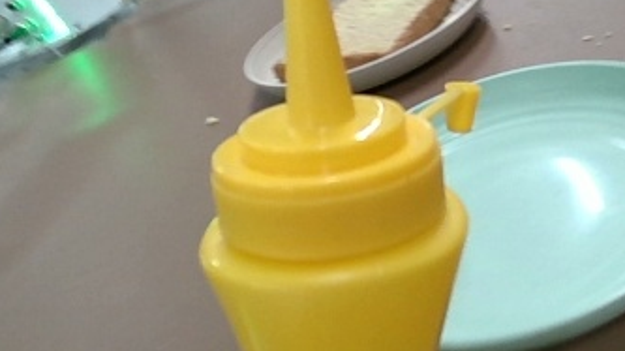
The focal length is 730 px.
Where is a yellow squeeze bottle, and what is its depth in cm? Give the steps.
Pixel: (333, 241)
Edge pixels: (204, 262), (445, 308)
Size in the image = sqrt((445 - 204)**2 + (308 - 262)**2) = 245 px
Real size ~ 3.6 cm
Distance from the camera = focal length * real size / size in the image = 730 * 3.6 / 245 = 10.7 cm
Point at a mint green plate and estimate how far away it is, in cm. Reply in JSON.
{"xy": [592, 173], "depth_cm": 33.9}
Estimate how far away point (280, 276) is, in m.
0.101
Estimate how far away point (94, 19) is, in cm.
100.1
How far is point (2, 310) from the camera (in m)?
0.437
